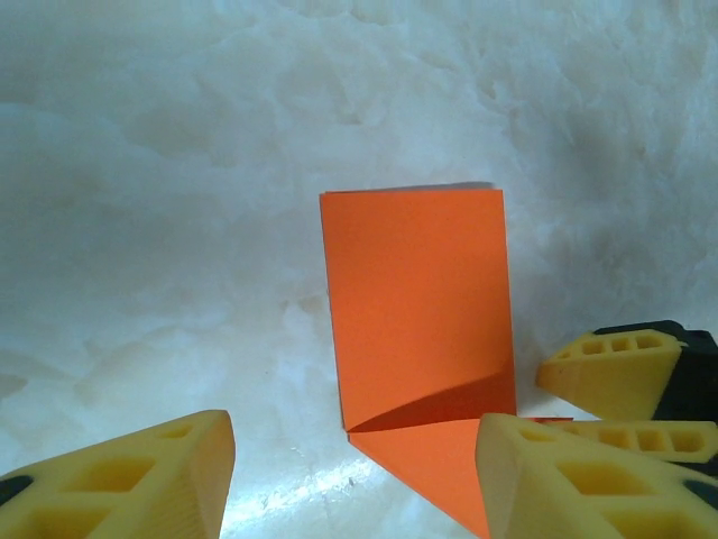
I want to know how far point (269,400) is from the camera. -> 15.9 centimeters
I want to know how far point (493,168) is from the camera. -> 22.2 centimeters
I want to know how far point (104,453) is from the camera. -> 7.3 centimeters
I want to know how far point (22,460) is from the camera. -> 12.1 centimeters
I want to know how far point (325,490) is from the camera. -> 17.0 centimeters
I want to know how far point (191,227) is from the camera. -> 14.5 centimeters
